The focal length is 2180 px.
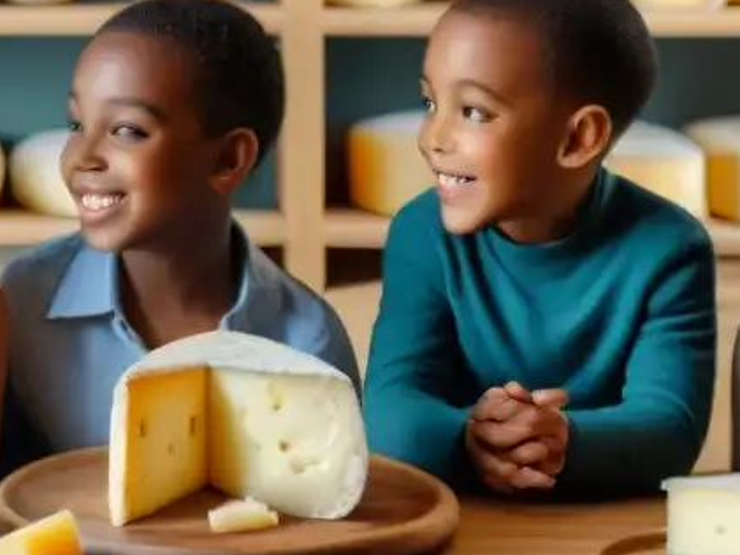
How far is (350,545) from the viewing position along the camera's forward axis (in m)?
1.32

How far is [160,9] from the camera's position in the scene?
5.52 feet

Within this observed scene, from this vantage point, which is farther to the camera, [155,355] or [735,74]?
[735,74]

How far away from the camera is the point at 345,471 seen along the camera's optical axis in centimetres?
138

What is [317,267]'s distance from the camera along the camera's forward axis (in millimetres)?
3625

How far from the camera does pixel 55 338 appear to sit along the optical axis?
68.1 inches

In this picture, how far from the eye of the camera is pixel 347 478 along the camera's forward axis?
138cm

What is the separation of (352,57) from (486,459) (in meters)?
2.44

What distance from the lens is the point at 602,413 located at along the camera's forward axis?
1546 mm

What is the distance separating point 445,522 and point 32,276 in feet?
1.70

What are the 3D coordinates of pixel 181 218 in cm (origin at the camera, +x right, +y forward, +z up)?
(-15, 169, 5)

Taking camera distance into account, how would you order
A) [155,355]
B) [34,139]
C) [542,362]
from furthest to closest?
[34,139] > [542,362] > [155,355]

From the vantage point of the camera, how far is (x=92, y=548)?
1.30m

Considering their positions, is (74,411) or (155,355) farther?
(74,411)

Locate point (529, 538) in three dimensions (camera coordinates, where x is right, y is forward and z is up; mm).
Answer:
(101, 1420, -166)

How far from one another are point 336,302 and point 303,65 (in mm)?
391

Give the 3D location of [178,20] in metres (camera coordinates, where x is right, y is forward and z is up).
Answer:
(-0.15, 1.67, 0.20)

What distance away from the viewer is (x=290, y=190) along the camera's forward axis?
141 inches

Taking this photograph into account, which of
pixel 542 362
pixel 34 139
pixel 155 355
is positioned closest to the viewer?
pixel 155 355

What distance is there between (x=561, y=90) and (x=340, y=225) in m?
2.02

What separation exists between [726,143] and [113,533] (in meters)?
2.49

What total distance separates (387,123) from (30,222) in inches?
24.2
